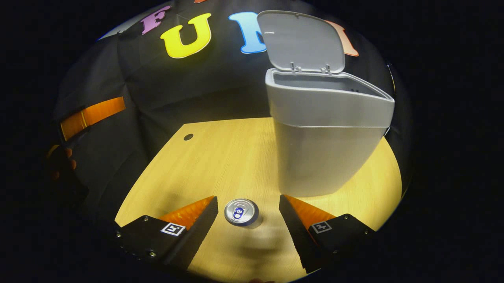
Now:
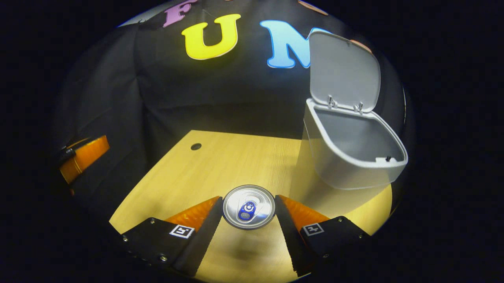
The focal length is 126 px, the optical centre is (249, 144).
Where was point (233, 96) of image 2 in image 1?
[215, 85]
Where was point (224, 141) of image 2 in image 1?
[214, 128]
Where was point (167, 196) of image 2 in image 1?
[164, 185]
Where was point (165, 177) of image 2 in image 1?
[162, 168]
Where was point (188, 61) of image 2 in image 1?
[170, 61]
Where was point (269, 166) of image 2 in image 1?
[257, 144]
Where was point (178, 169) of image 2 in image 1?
[173, 158]
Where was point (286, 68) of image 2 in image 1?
[260, 52]
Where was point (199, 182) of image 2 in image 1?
[192, 167]
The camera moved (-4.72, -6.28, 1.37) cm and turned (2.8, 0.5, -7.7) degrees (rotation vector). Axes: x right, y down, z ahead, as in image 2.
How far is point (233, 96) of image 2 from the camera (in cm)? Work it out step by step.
Match in image 1: (215, 85)
Lens distortion: too large to triangulate
Estimated depth ≈ 48.5 cm
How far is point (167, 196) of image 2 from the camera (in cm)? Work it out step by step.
Match in image 1: (164, 185)
Lens distortion: too large to triangulate
Estimated depth ≈ 32.3 cm
